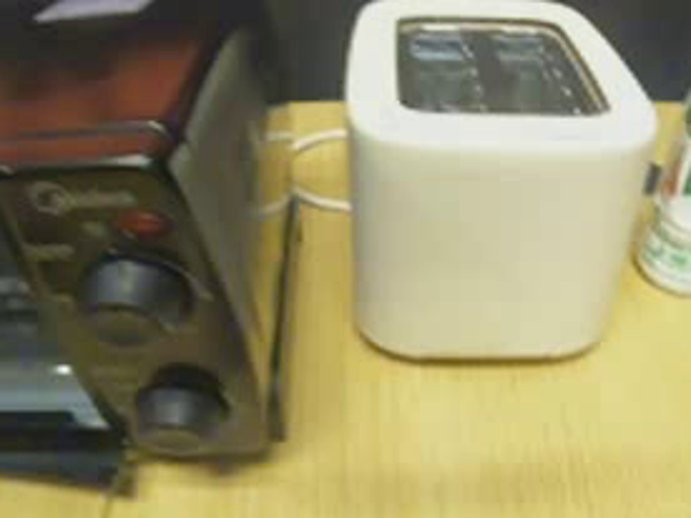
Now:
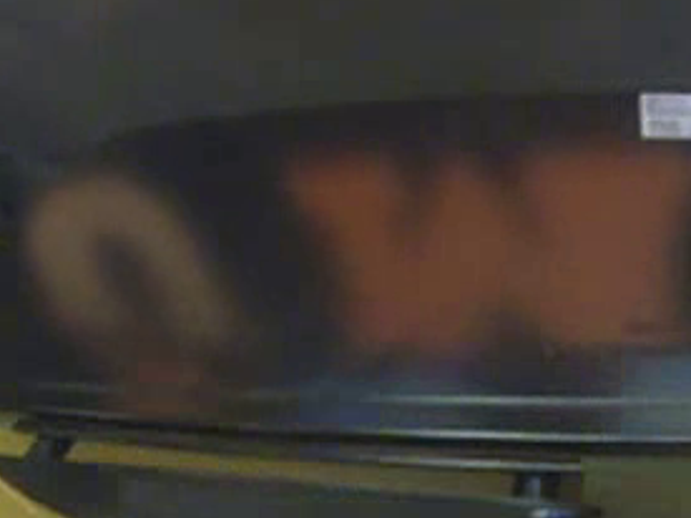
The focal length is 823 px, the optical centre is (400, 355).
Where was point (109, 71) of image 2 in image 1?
out of view
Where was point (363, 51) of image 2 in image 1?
out of view
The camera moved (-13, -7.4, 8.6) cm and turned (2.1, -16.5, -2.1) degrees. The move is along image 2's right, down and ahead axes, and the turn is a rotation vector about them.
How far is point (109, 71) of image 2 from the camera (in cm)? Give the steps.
In image 1: out of view, so can't triangulate
Depth by eye ≈ 62.0 cm
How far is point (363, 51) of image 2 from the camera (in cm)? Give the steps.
In image 1: out of view, so can't triangulate
Depth by eye ≈ 55.4 cm
